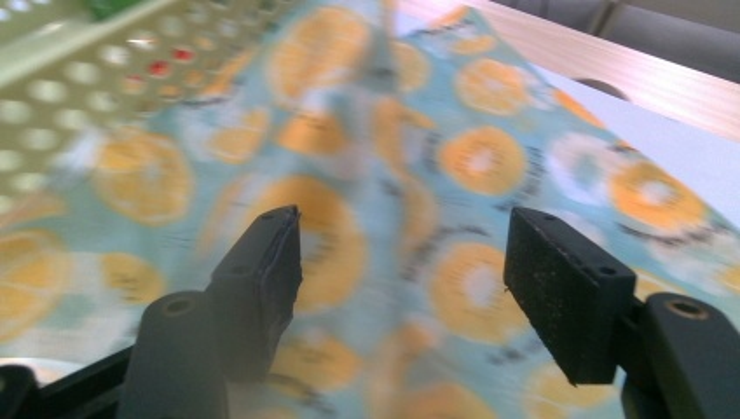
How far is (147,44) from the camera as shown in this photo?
174 millimetres

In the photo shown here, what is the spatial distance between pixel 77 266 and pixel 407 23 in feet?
0.89

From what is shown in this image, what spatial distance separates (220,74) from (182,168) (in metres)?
0.06

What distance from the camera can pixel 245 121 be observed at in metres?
0.21

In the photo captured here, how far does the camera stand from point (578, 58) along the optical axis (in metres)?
0.31

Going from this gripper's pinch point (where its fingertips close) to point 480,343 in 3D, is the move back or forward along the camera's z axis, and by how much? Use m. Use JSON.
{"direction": "forward", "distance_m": 0.046}

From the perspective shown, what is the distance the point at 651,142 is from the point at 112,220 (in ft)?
0.96

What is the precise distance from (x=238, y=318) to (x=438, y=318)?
11.3 centimetres

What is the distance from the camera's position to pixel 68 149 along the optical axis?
0.564 ft

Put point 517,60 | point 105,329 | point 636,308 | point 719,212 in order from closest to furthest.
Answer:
point 636,308 < point 105,329 < point 719,212 < point 517,60

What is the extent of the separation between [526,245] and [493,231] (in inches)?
4.05

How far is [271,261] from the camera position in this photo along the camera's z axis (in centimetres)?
7.7

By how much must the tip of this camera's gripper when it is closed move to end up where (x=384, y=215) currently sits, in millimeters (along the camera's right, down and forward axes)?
(-1, -3, 72)

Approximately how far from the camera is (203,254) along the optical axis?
17.1 cm

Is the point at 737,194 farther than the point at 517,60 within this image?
No

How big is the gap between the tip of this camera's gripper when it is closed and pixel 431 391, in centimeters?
7.6

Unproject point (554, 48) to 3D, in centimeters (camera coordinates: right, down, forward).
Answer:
(15.5, -13.5, 31.7)

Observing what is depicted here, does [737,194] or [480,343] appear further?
[737,194]

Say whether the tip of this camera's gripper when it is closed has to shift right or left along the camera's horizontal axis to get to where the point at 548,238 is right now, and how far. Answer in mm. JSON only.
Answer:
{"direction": "right", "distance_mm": 30}

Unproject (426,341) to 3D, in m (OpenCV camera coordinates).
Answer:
(0.024, 0.056, 0.160)

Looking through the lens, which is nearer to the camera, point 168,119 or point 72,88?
point 72,88

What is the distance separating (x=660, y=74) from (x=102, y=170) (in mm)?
384

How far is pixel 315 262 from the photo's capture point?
170 millimetres

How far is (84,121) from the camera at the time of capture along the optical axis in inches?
6.72

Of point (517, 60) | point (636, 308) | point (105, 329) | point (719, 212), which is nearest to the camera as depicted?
point (636, 308)

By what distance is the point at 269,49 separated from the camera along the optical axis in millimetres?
227

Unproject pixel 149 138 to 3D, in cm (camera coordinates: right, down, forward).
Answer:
(-11.3, -3.6, 19.4)
